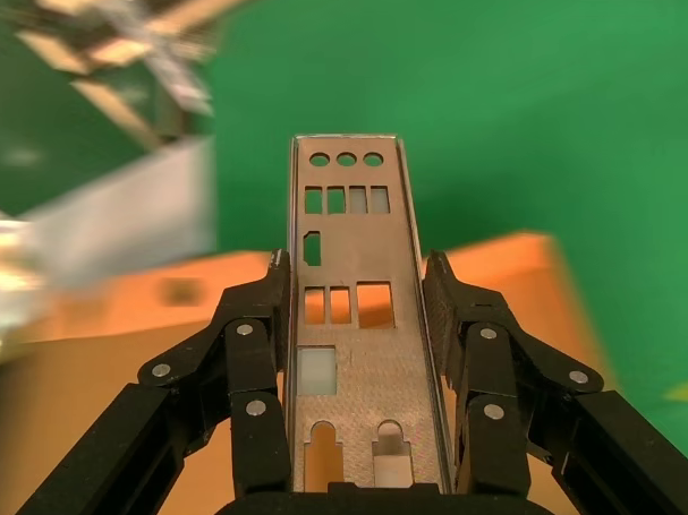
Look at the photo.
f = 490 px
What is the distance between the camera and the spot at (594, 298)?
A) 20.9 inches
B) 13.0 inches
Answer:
B) 13.0 inches
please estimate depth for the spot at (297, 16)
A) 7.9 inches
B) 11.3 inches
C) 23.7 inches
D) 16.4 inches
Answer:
C) 23.7 inches
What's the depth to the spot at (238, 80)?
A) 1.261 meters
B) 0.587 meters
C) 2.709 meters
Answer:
B) 0.587 meters
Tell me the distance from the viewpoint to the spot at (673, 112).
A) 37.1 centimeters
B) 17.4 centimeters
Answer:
A) 37.1 centimeters
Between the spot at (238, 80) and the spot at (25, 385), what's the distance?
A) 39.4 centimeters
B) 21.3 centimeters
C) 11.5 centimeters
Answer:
A) 39.4 centimeters
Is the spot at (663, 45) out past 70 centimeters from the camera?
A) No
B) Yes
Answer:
A) No
